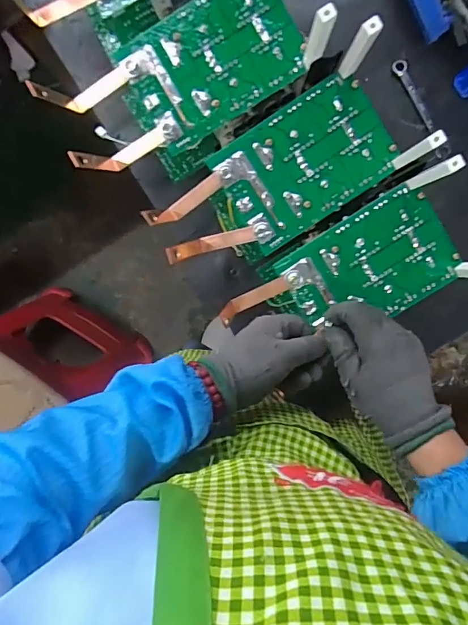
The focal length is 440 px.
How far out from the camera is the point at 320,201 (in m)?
0.44

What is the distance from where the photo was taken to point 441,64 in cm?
53.9

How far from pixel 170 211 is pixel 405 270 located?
0.808 ft

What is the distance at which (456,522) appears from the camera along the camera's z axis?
0.33m

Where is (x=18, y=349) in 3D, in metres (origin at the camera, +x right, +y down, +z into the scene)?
(-0.441, 0.075, 0.897)

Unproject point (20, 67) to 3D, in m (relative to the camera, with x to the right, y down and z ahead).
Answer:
(-0.573, -0.657, 1.178)

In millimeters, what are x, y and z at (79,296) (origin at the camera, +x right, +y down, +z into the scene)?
(-447, -47, 1266)

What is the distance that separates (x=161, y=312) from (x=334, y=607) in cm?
117.7

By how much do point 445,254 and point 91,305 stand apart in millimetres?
1042

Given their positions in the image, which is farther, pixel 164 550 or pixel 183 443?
pixel 183 443

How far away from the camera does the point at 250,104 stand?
16.89 inches

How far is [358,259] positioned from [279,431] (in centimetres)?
19.1

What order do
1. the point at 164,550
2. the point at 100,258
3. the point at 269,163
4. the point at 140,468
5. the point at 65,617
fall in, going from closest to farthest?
the point at 65,617 < the point at 164,550 < the point at 140,468 < the point at 269,163 < the point at 100,258

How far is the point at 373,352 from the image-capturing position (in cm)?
38.9

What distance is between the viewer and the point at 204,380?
379 millimetres

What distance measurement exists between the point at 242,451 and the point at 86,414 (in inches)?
6.02

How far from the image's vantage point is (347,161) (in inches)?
17.11

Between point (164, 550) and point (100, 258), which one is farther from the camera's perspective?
point (100, 258)

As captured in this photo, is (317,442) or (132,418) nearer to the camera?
(132,418)

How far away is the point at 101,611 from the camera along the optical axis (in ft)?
0.54

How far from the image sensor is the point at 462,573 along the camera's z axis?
0.21m

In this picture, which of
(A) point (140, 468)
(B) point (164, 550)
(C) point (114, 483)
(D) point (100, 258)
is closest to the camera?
(B) point (164, 550)

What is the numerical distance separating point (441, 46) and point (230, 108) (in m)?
0.30
